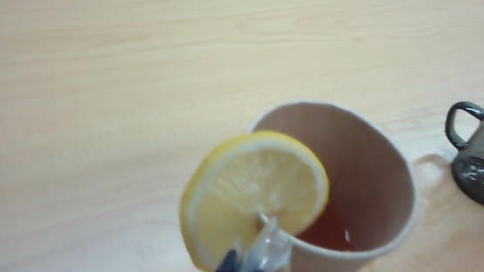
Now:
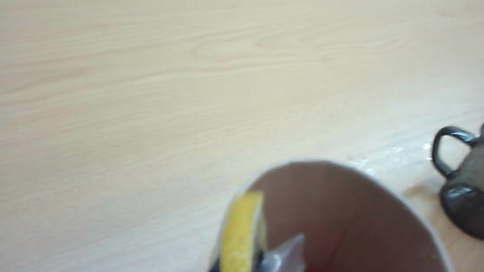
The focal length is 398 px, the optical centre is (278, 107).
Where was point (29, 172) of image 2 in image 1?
[100, 110]
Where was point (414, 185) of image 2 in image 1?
[428, 154]
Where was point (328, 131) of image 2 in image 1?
[353, 101]
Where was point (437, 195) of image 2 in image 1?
[449, 164]
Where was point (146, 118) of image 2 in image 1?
[194, 78]
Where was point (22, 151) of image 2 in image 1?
[95, 94]
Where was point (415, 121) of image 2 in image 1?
[439, 100]
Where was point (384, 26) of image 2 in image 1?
[423, 13]
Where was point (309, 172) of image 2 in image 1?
[315, 110]
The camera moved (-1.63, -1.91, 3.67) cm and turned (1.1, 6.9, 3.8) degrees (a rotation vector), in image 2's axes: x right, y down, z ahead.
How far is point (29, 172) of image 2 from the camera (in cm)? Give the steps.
Same point in image 1: (100, 110)
Lens distortion: small
Without the rotation = (100, 110) rotated by (-1.1, -6.9, -3.8) degrees = (40, 132)
Shift in y = 132 - 172 = -40 px
Pixels from centre = 132 - 107 = 25 px
Depth = (focal length × move down - pixels from centre × move ahead) / shift = (398 × (-1.91) - 25 × 3.67) / (-40) = (-760.18 - 91.75) / (-40) = -851.93 / (-40) = 21.3 cm
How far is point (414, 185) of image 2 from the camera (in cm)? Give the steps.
Same point in image 1: (428, 154)
Lens distortion: small
Without the rotation = (428, 154) rotated by (-1.1, -6.9, -3.8) degrees = (379, 152)
Shift in x = 379 - 414 = -35 px
Pixels from centre = 379 - 278 = 101 px
Depth = (focal length × move right - pixels from centre × move ahead) / shift = (398 × (-1.63) - 101 × 3.67) / (-35) = (-648.74 - 370.67) / (-35) = -1019.41 / (-35) = 29.1 cm
